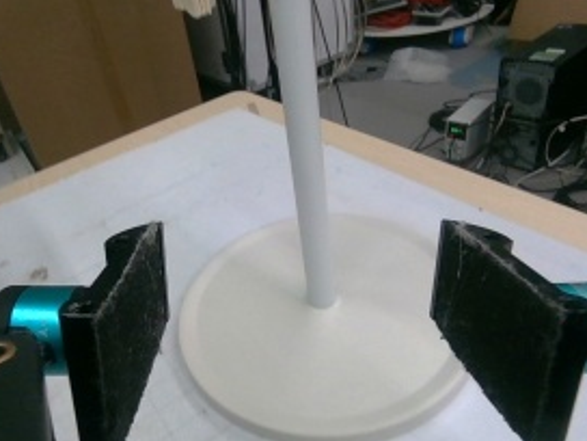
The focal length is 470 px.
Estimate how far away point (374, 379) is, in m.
0.275
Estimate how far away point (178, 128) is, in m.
0.698
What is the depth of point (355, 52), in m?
2.635
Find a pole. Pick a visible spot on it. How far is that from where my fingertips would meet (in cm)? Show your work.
Where the fingertips would meet: pixel (289, 264), depth ≈ 11.2 cm
Pole: pixel (303, 141), depth ≈ 25.3 cm
Forward = object depth - fingertip depth = 25.3 - 11.2 = 14.1 cm
Right of the fingertips ≈ 1.8 cm
Down from the fingertips ≈ -5.8 cm
Straight-line distance = √(forward² + right² + down²) = √(14.1² + 1.8² + (-5.8)²) = 15.4 cm
